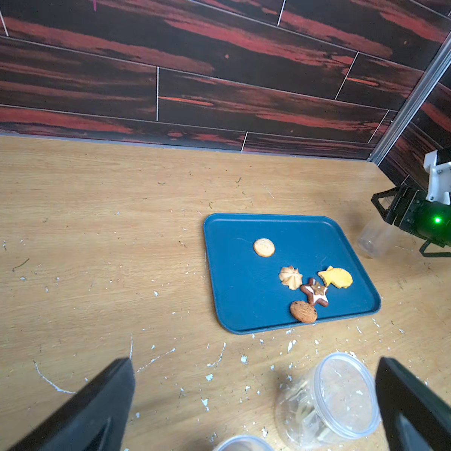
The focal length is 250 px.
Q: sideways move needed to align with the brown star near (314, 290)?
A: Maybe 109 mm to the right.
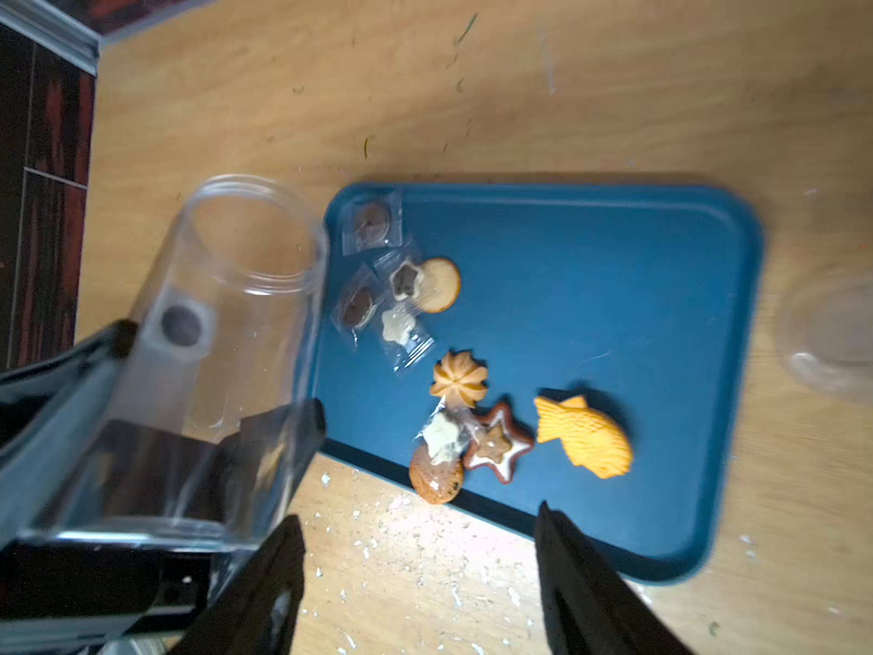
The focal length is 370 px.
Q: sideways move needed to align with the blue tray near (607, 301)?
A: Maybe 123 mm to the right.
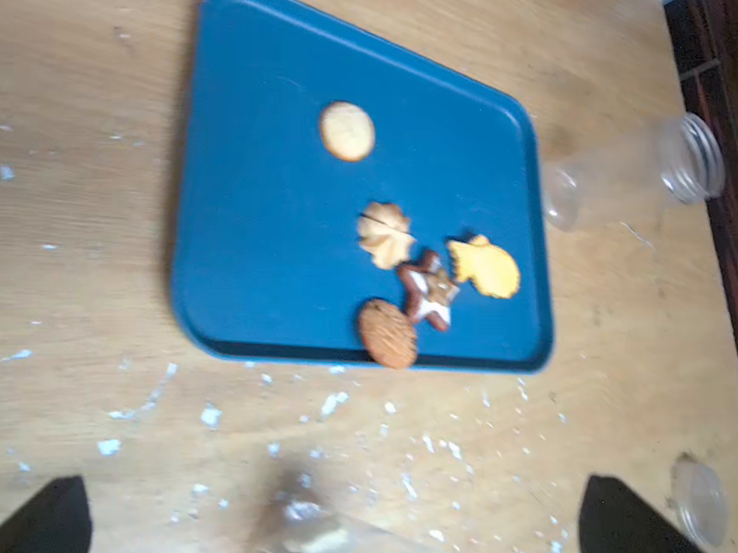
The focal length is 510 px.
Q: sideways move needed to align with the blue tray near (273, 276)?
A: Maybe 30 mm to the left.
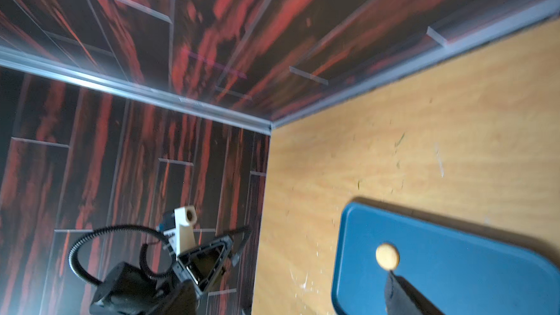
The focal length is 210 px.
Q: sideways move needed to align with the blue tray near (503, 293)?
A: Maybe 245 mm to the right.
